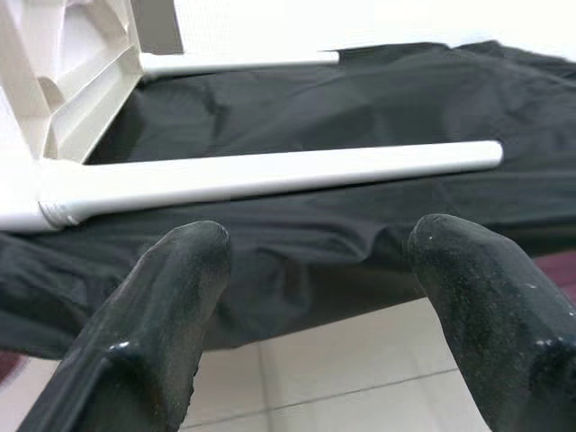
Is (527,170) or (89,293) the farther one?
(527,170)

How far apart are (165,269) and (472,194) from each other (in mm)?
278

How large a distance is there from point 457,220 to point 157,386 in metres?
0.076

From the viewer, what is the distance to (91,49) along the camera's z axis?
43.9 cm

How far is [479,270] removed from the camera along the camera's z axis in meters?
0.069

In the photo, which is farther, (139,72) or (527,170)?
(139,72)

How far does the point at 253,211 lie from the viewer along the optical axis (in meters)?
0.279

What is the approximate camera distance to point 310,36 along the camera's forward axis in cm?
75.3

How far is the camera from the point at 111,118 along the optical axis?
460 millimetres

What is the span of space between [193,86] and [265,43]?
0.228m

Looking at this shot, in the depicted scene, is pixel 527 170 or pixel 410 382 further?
pixel 410 382

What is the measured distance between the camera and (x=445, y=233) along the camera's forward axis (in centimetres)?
8.5

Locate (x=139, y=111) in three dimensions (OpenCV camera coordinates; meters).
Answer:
(-0.207, -0.145, 0.506)

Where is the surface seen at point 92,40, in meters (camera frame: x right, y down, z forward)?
(-0.241, -0.214, 0.447)

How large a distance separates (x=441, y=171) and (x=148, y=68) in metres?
0.542

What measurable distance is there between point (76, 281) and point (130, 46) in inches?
20.22

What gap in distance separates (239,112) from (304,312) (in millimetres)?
311

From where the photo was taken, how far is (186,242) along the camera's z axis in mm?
80

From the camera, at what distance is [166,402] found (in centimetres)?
6.3

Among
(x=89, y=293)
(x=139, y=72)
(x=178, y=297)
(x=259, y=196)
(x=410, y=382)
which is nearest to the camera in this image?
(x=178, y=297)

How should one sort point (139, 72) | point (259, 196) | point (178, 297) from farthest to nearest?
1. point (139, 72)
2. point (259, 196)
3. point (178, 297)

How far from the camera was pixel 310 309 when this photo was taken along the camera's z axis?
0.843 feet

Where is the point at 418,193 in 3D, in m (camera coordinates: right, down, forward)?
(0.103, -0.017, 0.291)
